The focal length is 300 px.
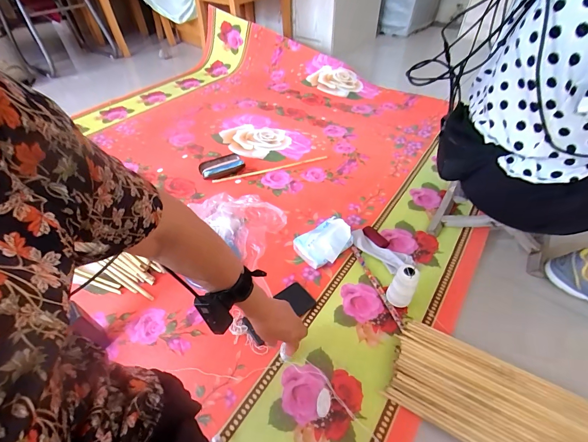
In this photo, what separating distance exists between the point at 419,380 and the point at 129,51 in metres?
2.418

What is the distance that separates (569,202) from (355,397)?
21.49 inches

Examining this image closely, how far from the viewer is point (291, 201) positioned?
989 millimetres

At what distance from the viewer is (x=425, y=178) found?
107.7cm

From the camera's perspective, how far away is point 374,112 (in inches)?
54.44

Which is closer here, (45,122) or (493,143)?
(45,122)

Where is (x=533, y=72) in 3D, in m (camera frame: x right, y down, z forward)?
(0.389, -0.242, 0.481)

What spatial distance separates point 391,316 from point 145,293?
59.8cm

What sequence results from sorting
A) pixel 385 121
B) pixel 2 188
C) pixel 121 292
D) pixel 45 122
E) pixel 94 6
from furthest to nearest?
1. pixel 94 6
2. pixel 385 121
3. pixel 121 292
4. pixel 45 122
5. pixel 2 188

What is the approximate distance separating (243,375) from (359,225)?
50.6cm

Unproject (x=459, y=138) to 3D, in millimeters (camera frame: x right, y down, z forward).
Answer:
(374, -185, 667)

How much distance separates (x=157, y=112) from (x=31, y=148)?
57.01 inches

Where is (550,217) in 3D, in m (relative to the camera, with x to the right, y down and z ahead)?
(0.520, -0.007, 0.602)

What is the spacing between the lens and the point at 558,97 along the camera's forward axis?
1.566 feet

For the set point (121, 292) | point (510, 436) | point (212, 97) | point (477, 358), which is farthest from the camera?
point (212, 97)

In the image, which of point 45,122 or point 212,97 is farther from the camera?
point 212,97

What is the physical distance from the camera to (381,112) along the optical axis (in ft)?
4.579

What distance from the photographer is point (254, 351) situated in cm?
63.3

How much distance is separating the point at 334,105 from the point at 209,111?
60.6 cm

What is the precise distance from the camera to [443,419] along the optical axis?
52.0 centimetres

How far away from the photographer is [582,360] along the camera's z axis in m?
0.882

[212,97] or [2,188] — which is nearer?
[2,188]

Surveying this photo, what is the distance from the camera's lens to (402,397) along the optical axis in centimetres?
55.2
